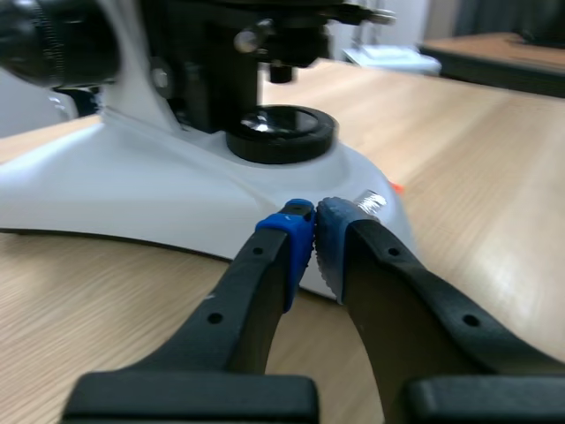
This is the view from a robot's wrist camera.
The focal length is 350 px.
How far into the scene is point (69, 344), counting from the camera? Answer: I'd estimate 17.5 cm.
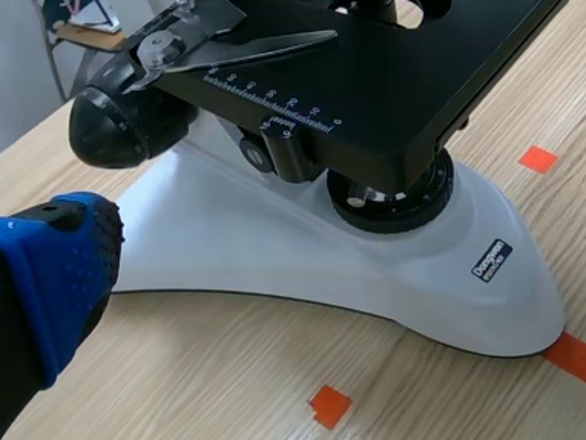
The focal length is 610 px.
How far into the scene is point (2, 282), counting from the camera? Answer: I'd estimate 8.7 cm.
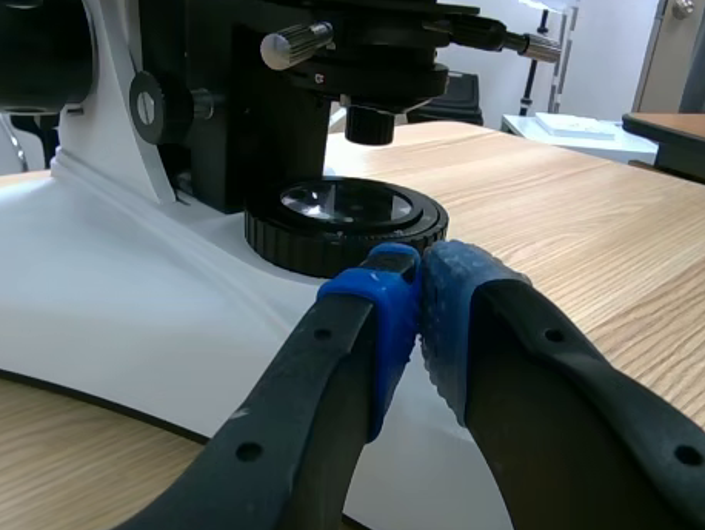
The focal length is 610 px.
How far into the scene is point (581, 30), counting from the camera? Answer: I'd estimate 291.8 cm.
